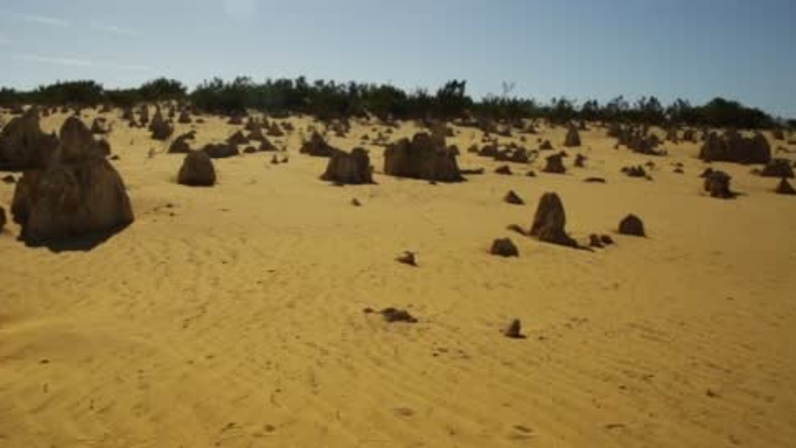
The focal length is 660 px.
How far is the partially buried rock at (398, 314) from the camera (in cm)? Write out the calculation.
Edge pixels: (382, 317), (416, 318)
Actual size ≈ 31.2 cm
Apparent size = sqrt((416 - 382)^2 + (318 - 317)^2) = 34 px
Depth = focal length * actual size / apparent size = 660 * 31.2 / 34 = 605.6 cm
